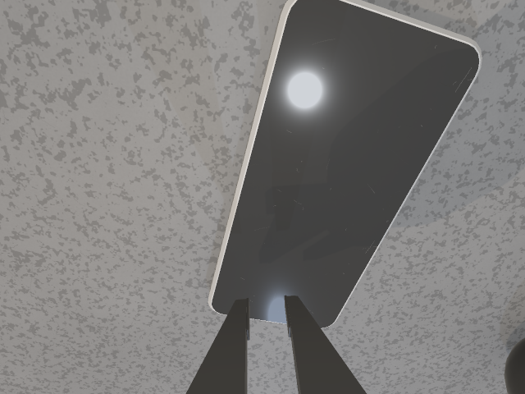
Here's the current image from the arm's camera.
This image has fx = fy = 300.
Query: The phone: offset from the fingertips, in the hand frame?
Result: I'd say 2.6 cm right, 5.9 cm up and 1.7 cm forward.
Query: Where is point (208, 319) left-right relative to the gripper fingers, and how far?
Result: From here, 3.1 cm left.
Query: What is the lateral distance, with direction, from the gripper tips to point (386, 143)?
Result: My estimate is 4.5 cm right.
